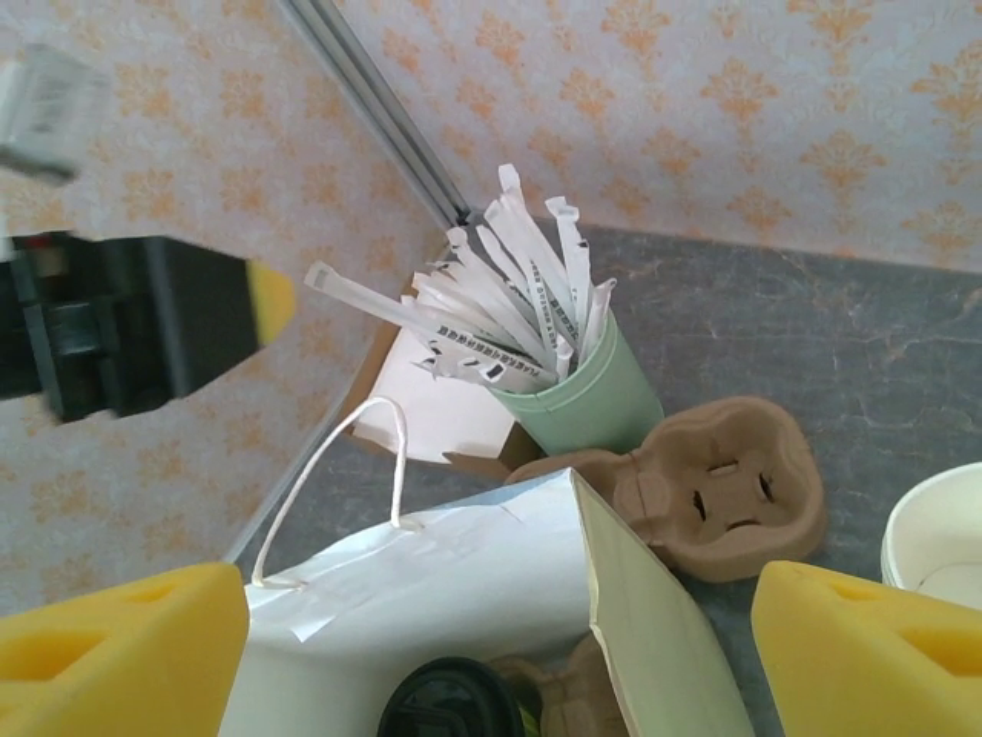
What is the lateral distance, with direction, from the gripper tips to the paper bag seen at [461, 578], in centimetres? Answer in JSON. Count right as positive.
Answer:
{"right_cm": -1.9}
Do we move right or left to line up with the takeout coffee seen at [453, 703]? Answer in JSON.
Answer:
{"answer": "left"}
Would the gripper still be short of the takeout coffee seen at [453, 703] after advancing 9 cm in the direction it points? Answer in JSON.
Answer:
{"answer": true}
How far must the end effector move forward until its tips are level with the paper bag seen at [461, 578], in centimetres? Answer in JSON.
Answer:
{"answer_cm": 15.7}
